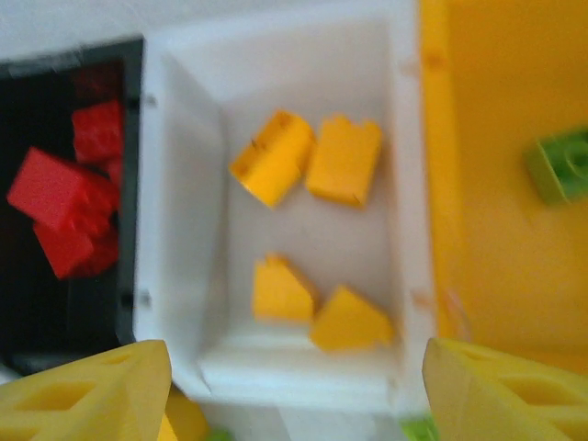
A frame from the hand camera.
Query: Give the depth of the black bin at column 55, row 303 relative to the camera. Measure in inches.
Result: Roughly 9.6in from the viewpoint.
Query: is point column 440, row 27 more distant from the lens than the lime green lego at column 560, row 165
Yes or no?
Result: no
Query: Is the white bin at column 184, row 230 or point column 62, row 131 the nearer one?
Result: The white bin at column 184, row 230 is closer to the camera.
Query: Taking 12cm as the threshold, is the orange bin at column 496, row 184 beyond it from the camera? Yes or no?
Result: yes
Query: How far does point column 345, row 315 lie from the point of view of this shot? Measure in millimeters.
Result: 178mm or so.
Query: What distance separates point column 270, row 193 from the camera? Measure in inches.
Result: About 7.7in from the camera.
